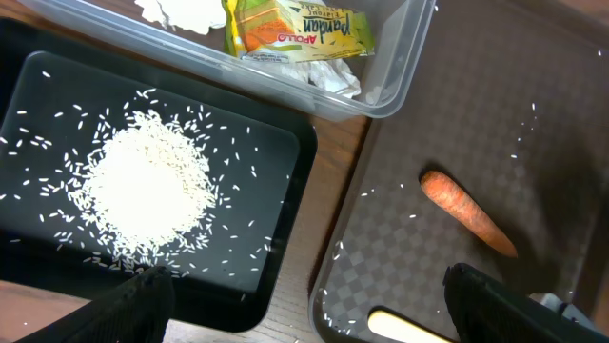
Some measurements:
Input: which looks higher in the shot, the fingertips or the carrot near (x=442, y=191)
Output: The carrot near (x=442, y=191)
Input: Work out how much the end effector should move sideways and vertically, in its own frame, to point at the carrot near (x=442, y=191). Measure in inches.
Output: Right by 5.2 in, then down by 3.0 in
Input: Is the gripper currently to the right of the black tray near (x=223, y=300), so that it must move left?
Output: Yes
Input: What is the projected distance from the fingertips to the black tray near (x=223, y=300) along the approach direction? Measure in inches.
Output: Approximately 5.2 in
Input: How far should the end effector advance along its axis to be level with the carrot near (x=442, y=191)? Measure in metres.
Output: Approximately 0.192 m
